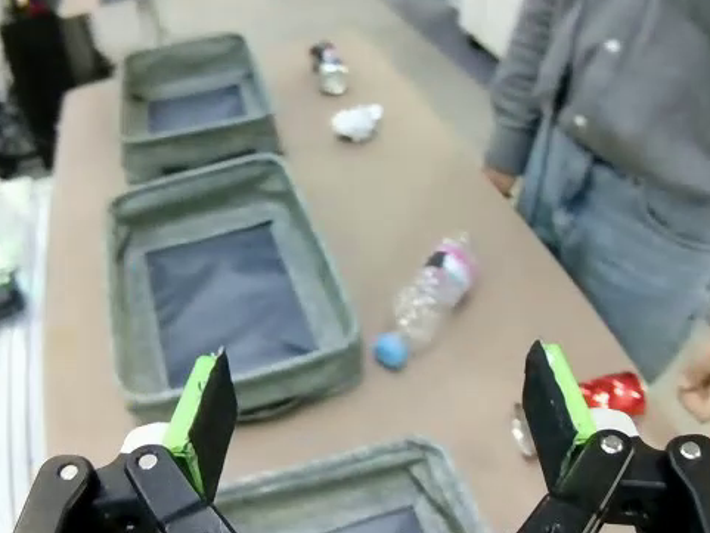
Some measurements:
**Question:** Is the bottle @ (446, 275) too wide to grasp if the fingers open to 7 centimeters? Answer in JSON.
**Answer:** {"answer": false}

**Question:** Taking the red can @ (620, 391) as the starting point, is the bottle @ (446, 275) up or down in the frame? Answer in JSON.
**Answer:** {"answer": "up"}

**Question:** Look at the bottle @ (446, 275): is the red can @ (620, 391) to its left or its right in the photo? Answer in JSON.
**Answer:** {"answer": "right"}

